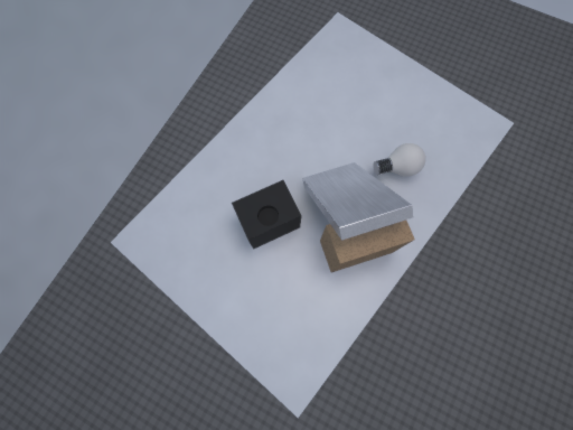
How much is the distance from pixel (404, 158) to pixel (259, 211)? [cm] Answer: 26.4 cm
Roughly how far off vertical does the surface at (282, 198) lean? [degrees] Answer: 90°
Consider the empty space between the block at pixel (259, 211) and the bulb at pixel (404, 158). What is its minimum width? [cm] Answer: 16.1 cm
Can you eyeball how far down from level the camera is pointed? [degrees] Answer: 74°
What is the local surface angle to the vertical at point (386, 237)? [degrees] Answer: 90°
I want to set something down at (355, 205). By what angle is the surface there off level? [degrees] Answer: 47°
